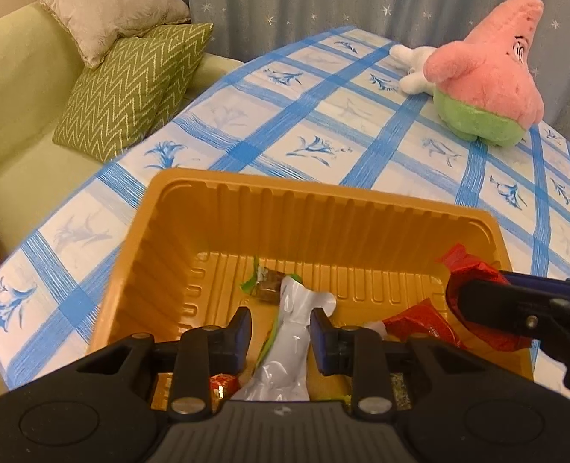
### How much farther than point (494,380) is the crumpled silver pouch seen at (291,351) from the camera? Measure in centimetres. Answer in a sentence.
The difference in camera distance, the crumpled silver pouch seen at (291,351) minus point (494,380), is 13.7 centimetres.

### Which is further into the scene, the green-wrapped sweet seen at (263,285) or point (235,360)? Answer in a sentence.
Ranking the green-wrapped sweet seen at (263,285) and point (235,360) by depth, the farther comes out as the green-wrapped sweet seen at (263,285).

### Tell me the distance from the viewpoint to the orange tray seen at (171,240). Measure in centimetres. Answer in a sentence.
In camera coordinates, the orange tray seen at (171,240) has a depth of 22.2 centimetres.

### Tell me the distance from the viewpoint to point (242,59). Measure in centimetres. Answer in a sentence.
Relative to the camera, point (242,59) sits at a depth of 98.3 centimetres.

